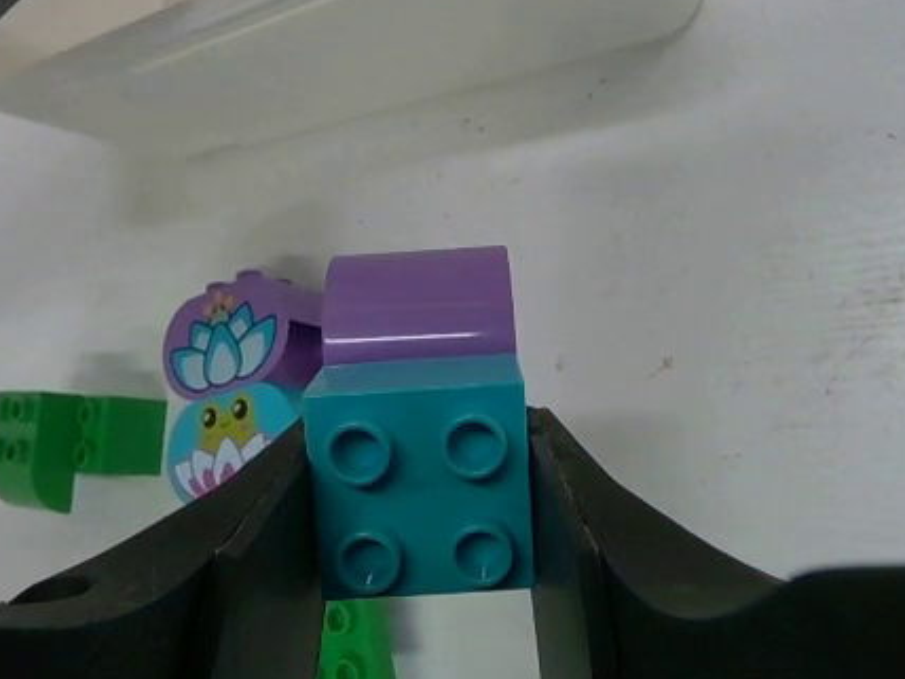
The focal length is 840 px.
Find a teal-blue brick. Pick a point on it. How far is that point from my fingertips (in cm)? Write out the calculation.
Where the fingertips would meet: pixel (431, 427), depth ≈ 14.9 cm
Teal-blue brick: pixel (417, 445), depth ≈ 11.8 cm
Forward = object depth - fingertip depth = 11.8 - 14.9 = -3.1 cm
Right of the fingertips ≈ -0.1 cm
Down from the fingertips ≈ -0.1 cm
Distance = √(forward² + right² + down²) = √((-3.1)² + (-0.1)² + (-0.1)²) = 3.1 cm
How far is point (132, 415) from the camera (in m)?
0.336
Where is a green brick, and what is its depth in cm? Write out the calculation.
Position in the image: (121, 441)
Edges: (117, 474), (122, 398)
Span in the image = √((122 - 117)² + (474 - 398)²) = 76 px
True span ≈ 3.0 cm
Depth = focal length · true span / span in the image = 840 · 3.0 / 76 = 33.2 cm
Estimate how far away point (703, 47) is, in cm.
24.8
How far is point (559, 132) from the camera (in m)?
0.270
